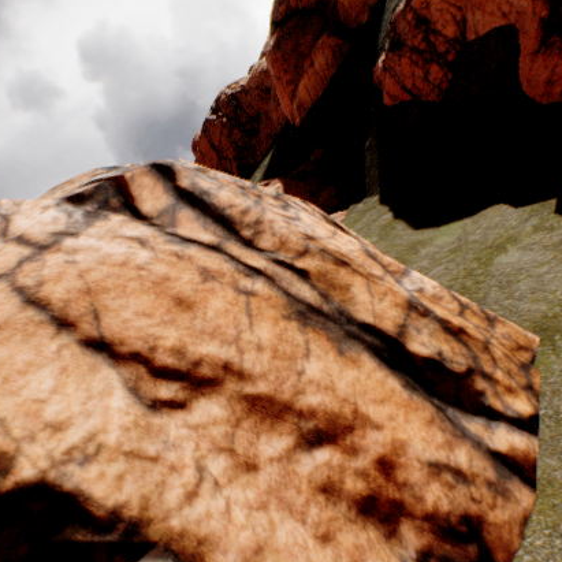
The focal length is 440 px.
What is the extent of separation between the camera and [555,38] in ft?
50.7

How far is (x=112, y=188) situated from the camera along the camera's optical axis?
6794 millimetres

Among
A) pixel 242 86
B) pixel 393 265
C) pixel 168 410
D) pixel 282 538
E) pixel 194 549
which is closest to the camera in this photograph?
pixel 194 549

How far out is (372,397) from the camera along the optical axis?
5.90m

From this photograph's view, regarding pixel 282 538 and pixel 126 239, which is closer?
pixel 282 538

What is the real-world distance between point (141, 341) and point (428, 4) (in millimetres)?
19690

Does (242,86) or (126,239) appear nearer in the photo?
(126,239)

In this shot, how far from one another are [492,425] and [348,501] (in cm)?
302

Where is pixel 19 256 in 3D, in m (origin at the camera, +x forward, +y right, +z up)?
(5.02, -3.21, 0.30)

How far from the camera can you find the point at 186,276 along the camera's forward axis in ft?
18.9

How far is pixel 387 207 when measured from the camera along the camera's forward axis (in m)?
20.5

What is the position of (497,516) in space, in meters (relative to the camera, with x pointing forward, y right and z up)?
(5.57, 2.61, -2.90)

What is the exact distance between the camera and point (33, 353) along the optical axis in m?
3.92

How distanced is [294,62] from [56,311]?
35.3 metres

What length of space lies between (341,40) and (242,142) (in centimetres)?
2169

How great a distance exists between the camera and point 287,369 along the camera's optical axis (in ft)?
18.1

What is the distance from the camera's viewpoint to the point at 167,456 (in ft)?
12.7

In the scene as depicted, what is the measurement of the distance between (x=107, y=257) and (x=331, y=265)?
3667mm

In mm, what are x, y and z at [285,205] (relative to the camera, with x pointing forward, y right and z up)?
(8783, 23, 1441)

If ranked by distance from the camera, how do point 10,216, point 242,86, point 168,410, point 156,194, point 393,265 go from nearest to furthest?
point 168,410 < point 10,216 < point 156,194 < point 393,265 < point 242,86

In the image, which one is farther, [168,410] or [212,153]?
[212,153]

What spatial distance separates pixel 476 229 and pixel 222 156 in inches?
1787

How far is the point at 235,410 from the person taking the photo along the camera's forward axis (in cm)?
478
